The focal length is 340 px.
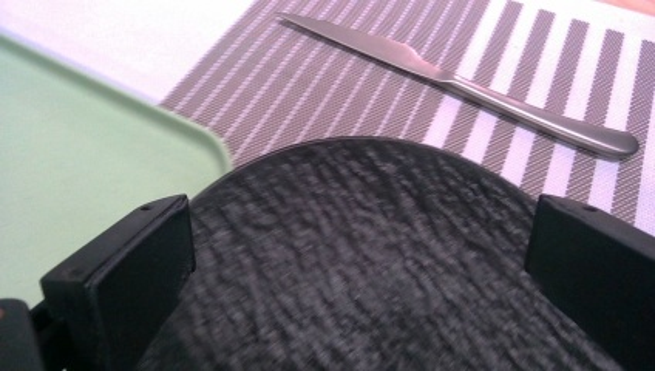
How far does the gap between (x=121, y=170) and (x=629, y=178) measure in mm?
277

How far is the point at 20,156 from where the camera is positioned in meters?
0.19

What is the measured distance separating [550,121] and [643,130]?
0.06 metres

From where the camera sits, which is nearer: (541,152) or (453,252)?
(453,252)

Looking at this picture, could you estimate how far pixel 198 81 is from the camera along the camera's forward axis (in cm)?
21.2

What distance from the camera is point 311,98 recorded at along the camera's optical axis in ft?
0.67

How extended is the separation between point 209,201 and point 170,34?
147 mm

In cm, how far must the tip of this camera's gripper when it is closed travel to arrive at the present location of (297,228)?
4.7

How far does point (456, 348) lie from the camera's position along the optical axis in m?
0.13

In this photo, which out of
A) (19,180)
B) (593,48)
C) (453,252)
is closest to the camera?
(453,252)

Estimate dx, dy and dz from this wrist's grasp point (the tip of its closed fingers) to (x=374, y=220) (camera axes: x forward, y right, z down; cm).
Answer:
(4.3, 1.3, 0.7)

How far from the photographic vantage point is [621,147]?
0.18 metres

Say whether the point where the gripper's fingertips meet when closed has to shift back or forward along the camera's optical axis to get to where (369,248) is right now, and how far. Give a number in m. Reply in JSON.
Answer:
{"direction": "forward", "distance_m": 0.038}

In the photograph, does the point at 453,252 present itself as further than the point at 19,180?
No

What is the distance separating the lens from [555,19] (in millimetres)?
234

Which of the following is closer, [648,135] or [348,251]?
[348,251]

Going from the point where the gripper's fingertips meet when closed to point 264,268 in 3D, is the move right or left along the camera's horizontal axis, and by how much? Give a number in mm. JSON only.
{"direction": "left", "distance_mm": 36}

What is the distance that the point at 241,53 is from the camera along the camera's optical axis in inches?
8.74

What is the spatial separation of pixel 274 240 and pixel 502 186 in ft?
0.35

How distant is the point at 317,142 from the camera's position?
0.16 meters

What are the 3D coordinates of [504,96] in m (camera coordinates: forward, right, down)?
(0.198, 0.106, -0.053)

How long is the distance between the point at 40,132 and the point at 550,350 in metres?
0.28

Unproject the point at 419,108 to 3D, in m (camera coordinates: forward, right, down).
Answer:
(0.201, 0.056, -0.046)

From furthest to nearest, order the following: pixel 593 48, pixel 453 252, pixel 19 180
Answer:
pixel 593 48, pixel 19 180, pixel 453 252

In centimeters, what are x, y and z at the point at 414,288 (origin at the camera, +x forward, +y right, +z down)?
(14.4, 3.8, 4.4)

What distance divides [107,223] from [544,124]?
24.3cm

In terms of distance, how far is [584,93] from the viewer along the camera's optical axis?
205 mm
